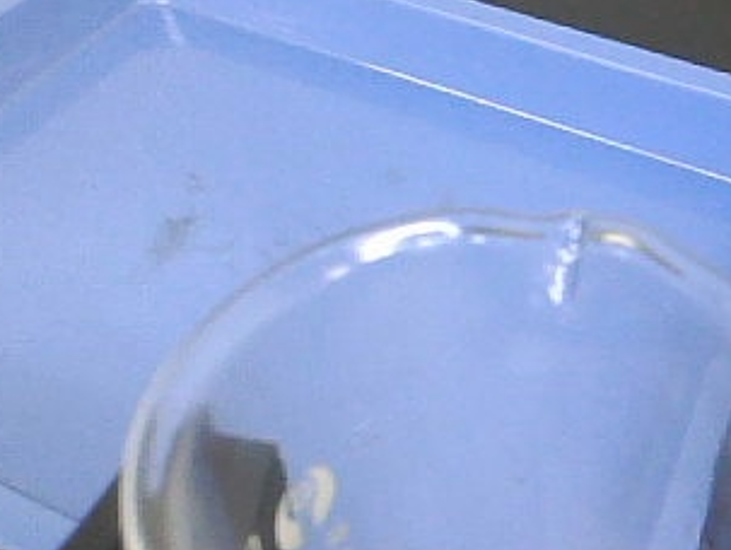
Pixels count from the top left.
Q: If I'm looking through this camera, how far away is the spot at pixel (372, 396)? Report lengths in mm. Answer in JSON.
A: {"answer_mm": 126}
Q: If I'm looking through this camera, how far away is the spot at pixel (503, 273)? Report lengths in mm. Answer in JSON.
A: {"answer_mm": 121}
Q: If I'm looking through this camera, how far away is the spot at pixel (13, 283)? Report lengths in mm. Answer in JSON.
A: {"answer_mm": 399}
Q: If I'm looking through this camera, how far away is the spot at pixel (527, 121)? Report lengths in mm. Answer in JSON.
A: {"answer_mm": 440}
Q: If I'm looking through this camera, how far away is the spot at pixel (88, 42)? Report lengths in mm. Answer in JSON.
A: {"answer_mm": 489}
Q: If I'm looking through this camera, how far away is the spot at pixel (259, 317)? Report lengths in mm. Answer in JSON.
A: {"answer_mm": 115}
